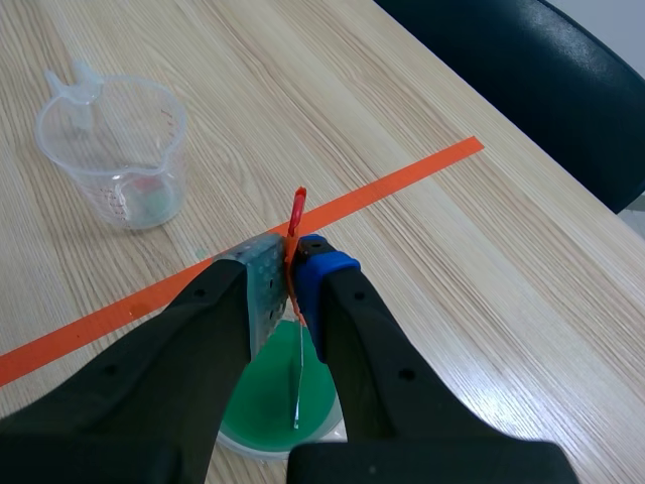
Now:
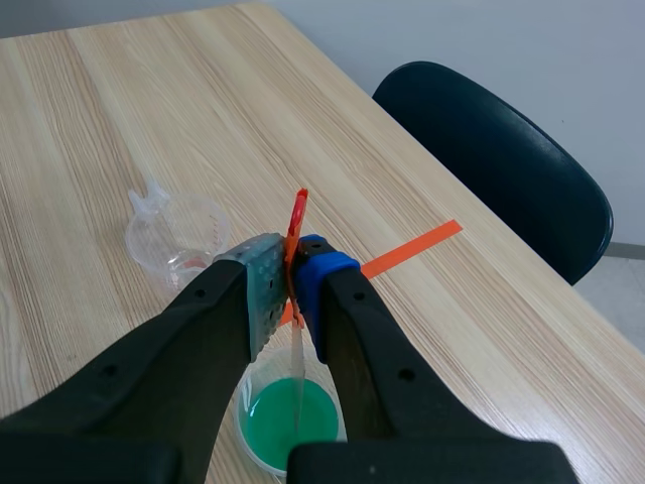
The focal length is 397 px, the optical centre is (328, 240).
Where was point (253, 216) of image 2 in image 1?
[225, 126]
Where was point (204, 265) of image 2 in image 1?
[160, 183]
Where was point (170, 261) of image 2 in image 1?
[115, 177]
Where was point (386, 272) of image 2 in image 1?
[393, 195]
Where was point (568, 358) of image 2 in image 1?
[617, 298]
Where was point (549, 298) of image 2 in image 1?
[591, 229]
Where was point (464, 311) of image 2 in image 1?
[490, 241]
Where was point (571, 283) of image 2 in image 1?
[617, 212]
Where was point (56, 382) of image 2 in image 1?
out of view
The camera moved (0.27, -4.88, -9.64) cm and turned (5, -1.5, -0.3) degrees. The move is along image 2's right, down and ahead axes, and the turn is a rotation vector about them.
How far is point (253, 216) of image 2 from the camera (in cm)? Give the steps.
Match in image 1: (225, 126)
Lens distortion: small
With the camera's turn undone = (225, 126) rotated by (-5, 1.5, 0.3) degrees = (239, 163)
Parallax in y = 163 − 216 = -53 px
Pixels from centre = 163 − 240 = -77 px
Depth = (focal length × move down − pixels from centre × move ahead) ÷ parallax = (397 × (-4.88) − (-77) × (-9.64)) ÷ (-53) = (-1937.36 − 742.28) ÷ (-53) = -2679.64 ÷ (-53) = 50.6 cm
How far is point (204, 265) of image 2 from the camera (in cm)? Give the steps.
Match in image 1: (160, 183)
Lens distortion: small
With the camera's turn undone = (160, 183) rotated by (-5, 1.5, 0.3) degrees = (174, 218)
Parallax in y = 218 − 265 = -47 px
Pixels from centre = 218 − 240 = -22 px
Depth = (focal length × move down − pixels from centre × move ahead) ÷ parallax = (397 × (-4.88) − (-22) × (-9.64)) ÷ (-47) = (-1937.36 − 212.08) ÷ (-47) = -2149.44 ÷ (-47) = 45.7 cm
